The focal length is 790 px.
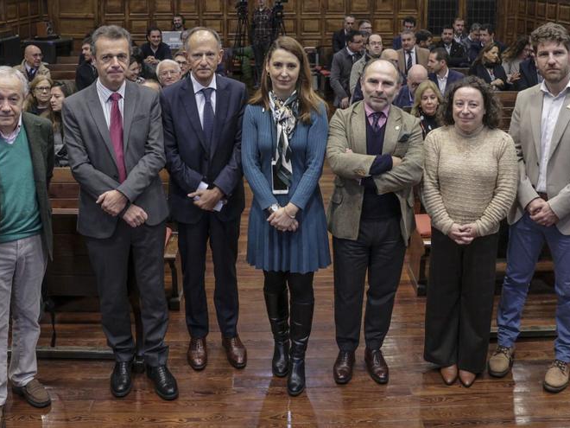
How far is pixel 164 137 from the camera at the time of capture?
3282 mm

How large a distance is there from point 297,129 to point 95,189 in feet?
2.71

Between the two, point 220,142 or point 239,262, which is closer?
point 220,142

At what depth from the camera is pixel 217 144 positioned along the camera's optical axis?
129 inches

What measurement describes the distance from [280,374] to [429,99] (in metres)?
2.44

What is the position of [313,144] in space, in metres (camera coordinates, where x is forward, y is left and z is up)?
(3.15, -0.11, 0.28)

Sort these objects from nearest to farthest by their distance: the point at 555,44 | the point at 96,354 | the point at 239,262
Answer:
the point at 555,44 < the point at 96,354 < the point at 239,262

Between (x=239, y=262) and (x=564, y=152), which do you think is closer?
(x=564, y=152)

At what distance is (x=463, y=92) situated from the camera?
10.3 feet

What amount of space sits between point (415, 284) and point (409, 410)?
1369mm

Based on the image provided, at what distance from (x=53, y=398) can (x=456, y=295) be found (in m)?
1.78

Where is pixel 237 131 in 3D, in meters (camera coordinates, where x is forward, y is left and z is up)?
(3.31, 0.20, 0.34)

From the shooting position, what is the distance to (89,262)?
3.61m

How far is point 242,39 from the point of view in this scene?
13.6 metres

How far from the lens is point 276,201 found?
317cm

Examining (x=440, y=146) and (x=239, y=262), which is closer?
(x=440, y=146)

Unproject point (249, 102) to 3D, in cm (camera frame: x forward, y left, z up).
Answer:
(318, 14, 45)

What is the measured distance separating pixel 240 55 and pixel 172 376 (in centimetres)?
937

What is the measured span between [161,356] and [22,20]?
10157mm

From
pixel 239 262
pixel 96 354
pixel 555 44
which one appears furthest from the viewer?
pixel 239 262

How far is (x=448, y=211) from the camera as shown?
321 cm

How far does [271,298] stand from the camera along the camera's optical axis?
3342mm

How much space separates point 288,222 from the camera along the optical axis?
311 cm
